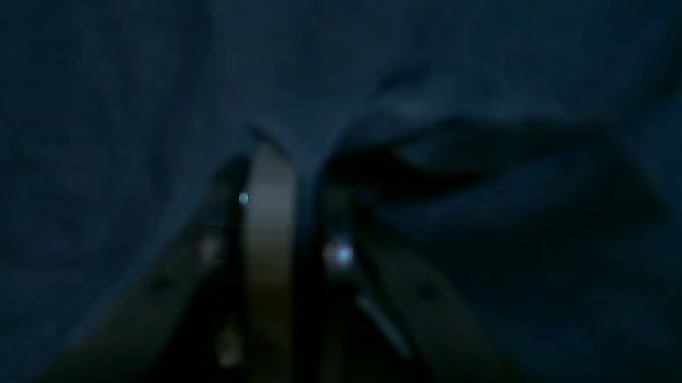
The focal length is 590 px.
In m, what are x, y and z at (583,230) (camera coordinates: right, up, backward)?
(0.069, -0.012, -0.176)

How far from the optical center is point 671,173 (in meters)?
0.174

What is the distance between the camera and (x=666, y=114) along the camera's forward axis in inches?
6.94

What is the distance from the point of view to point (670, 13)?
0.182 metres

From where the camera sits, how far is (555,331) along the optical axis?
175 millimetres

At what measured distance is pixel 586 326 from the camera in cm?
17.4

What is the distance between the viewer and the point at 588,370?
17.3 centimetres

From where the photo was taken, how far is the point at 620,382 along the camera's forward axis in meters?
0.173

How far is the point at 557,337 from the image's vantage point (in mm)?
175

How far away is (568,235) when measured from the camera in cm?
17.6
